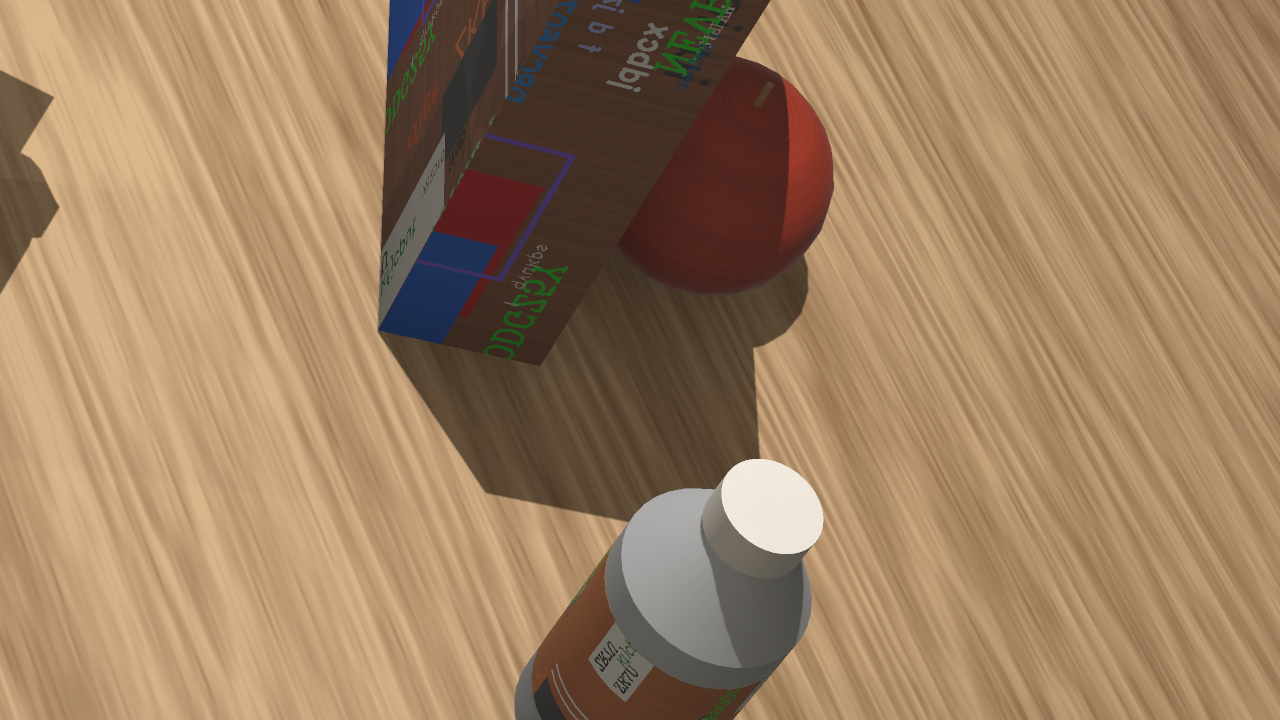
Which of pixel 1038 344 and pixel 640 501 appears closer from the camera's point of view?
pixel 640 501

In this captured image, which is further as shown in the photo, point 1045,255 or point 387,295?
point 1045,255

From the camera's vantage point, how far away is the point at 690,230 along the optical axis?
3.118ft

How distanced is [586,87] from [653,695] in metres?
0.174

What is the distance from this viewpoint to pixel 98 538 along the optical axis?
85.8 centimetres

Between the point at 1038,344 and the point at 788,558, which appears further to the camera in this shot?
the point at 1038,344

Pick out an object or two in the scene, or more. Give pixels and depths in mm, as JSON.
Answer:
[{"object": "bottle", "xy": [684, 606], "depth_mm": 805}]

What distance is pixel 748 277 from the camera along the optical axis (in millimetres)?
967

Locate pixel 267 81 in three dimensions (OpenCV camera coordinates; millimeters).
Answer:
(-123, -92, 983)

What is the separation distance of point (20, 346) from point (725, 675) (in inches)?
9.34

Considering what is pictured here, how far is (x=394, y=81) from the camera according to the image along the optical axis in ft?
3.255

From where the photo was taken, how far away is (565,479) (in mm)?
936

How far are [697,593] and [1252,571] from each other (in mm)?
298

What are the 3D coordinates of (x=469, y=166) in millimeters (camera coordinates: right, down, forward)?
(-50, -57, 877)

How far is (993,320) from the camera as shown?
1.050 meters

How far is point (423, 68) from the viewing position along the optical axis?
95.7 cm

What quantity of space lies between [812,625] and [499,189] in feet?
0.571

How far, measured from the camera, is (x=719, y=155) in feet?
3.102
